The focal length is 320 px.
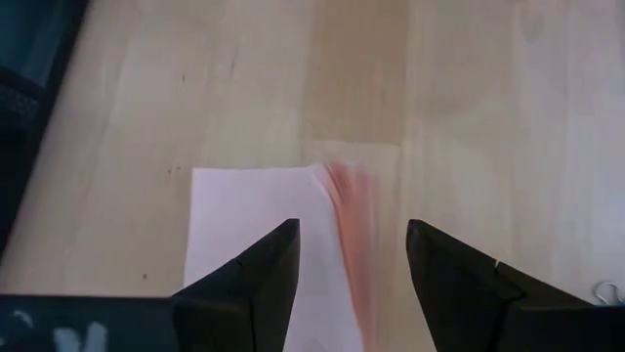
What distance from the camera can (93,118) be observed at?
15.4 cm

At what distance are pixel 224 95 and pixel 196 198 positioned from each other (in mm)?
51

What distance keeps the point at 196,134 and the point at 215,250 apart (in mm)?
55

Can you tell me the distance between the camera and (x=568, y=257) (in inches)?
4.96

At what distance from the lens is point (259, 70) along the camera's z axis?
0.154m

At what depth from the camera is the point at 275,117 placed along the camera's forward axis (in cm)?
14.7

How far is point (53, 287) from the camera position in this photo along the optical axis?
0.451 ft

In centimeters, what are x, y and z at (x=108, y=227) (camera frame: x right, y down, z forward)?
(-9.3, 2.1, 14.2)

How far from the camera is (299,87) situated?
0.492ft

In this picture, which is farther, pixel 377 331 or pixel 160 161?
pixel 160 161

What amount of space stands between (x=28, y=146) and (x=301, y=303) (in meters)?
0.145

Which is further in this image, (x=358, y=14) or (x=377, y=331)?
(x=358, y=14)

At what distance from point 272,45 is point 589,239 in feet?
0.534

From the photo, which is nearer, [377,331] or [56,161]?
[377,331]

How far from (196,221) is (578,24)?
198mm

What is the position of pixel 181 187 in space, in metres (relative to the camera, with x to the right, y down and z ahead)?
(-0.061, 0.003, 0.143)

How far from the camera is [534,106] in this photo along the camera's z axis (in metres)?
0.140

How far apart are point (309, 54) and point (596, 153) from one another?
0.441ft

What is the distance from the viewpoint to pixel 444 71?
0.481 ft

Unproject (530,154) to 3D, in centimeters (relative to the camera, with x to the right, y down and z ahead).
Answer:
(9.3, -1.1, 13.6)

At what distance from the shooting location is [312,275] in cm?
13.1
